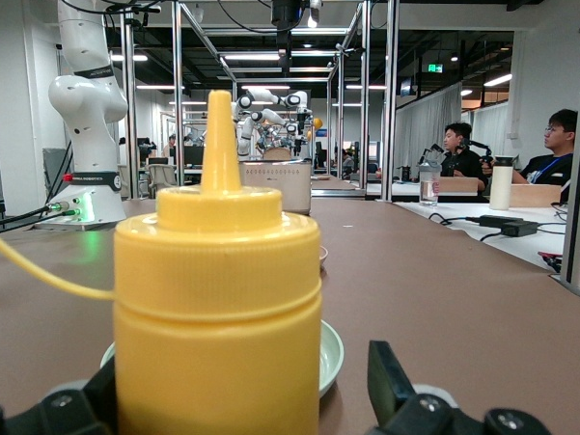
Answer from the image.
Input: Sideways adjustment for the yellow squeeze bottle seen at (217,310)?
Output: left by 0.6 centimetres
Input: How much do I need to move up or down, in my own frame, to center the gripper on the yellow squeeze bottle seen at (217,310)?
Output: up by 4.6 centimetres
